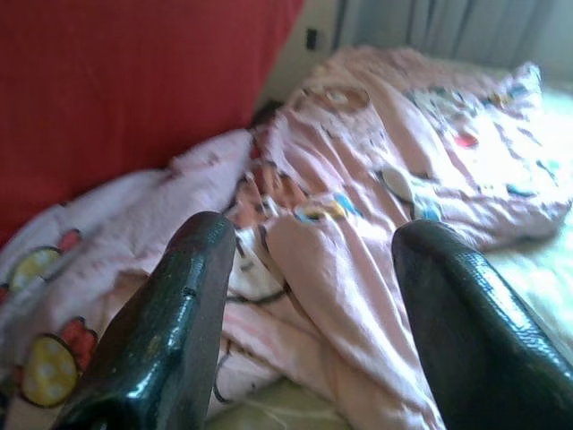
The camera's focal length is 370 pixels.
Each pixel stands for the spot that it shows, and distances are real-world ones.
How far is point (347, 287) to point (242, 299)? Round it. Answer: 12cm
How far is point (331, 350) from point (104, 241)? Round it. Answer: 30cm
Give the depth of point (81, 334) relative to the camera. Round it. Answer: 36cm
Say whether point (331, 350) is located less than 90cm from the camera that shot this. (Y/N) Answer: Y
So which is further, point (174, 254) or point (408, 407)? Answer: point (408, 407)
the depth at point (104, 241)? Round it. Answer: 43cm
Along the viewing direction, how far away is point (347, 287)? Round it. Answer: 38cm
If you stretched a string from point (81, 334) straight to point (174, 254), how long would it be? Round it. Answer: 36cm
